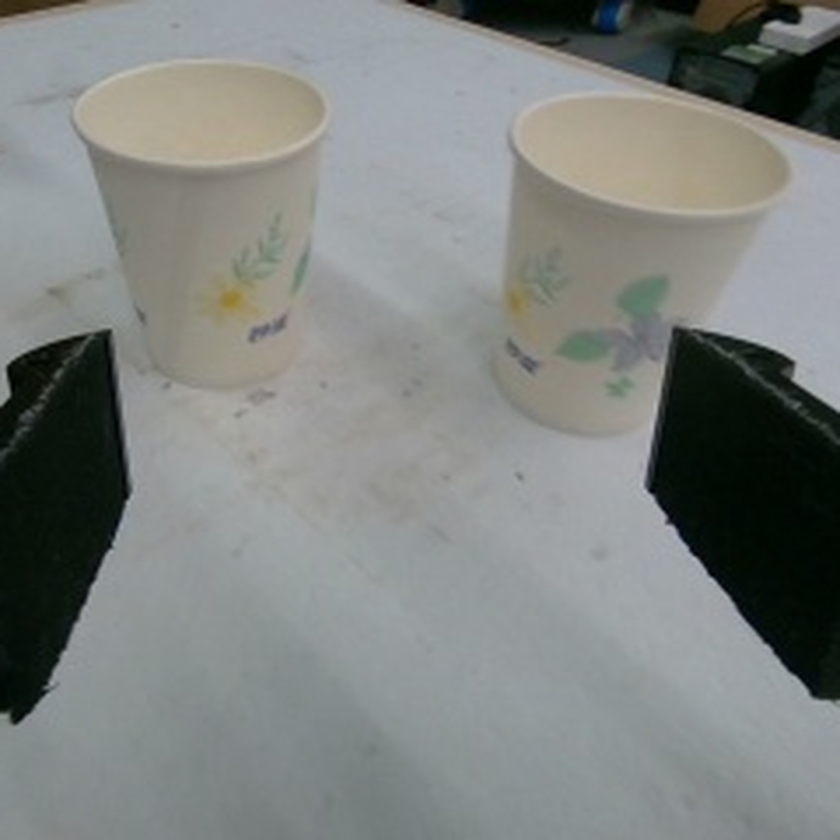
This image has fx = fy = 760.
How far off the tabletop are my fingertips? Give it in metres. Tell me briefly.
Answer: The tips are 0.080 meters up.
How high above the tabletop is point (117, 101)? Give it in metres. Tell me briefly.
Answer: Its height is 0.076 meters.
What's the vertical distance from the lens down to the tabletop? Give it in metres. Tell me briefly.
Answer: It's 0.162 meters up.
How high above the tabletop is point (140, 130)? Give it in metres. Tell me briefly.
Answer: It's 0.067 meters up.
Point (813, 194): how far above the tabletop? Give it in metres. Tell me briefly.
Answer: Its height is 0.000 meters.
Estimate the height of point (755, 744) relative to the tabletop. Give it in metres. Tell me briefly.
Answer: It's 0.000 meters up.
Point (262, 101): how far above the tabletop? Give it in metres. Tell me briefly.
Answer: Its height is 0.073 meters.
